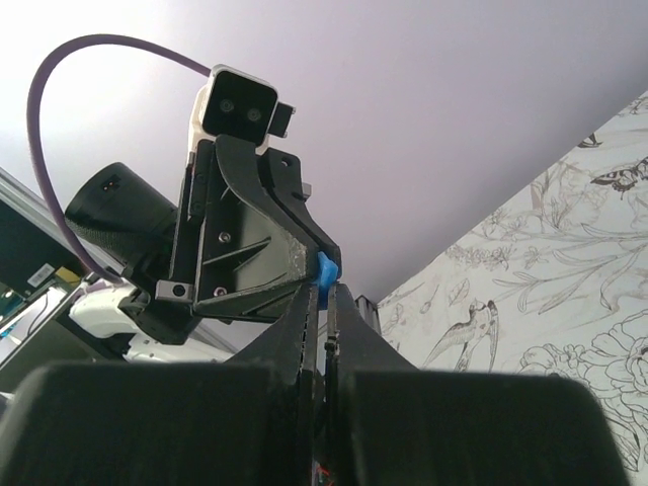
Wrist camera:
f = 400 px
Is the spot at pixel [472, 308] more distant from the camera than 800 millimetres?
No
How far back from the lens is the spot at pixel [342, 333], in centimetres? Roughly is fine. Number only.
9
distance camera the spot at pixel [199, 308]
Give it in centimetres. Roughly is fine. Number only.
19
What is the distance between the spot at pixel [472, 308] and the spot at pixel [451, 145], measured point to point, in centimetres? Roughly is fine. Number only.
26
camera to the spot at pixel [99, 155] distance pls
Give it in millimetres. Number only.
661
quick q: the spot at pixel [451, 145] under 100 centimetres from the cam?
Yes
